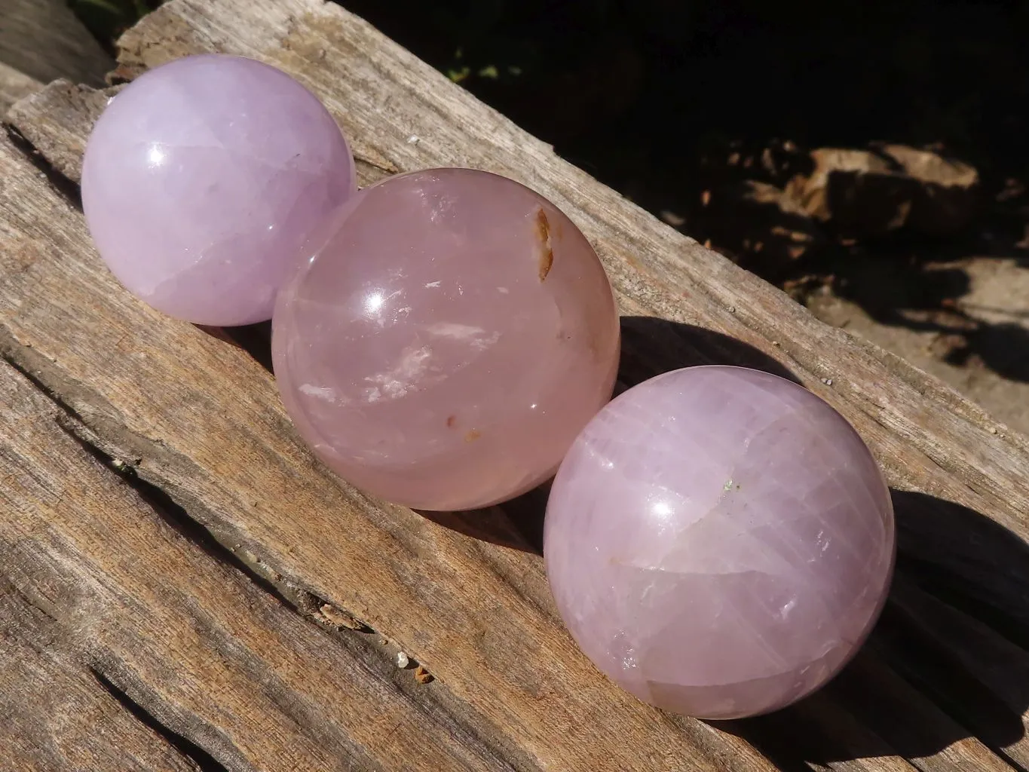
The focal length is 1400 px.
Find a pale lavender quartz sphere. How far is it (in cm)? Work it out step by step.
Pixel: (719, 541)
Edges: (648, 381), (791, 702)
Apparent size = sqrt((791 - 648)^2 + (702 - 381)^2) = 351 px
Physical size ≈ 5.5 cm
Depth = focal length * physical size / apparent size = 1400 * 5.5 / 351 = 21.9 cm
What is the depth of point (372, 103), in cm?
29.4
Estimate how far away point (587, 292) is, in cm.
23.5
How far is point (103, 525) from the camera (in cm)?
25.0
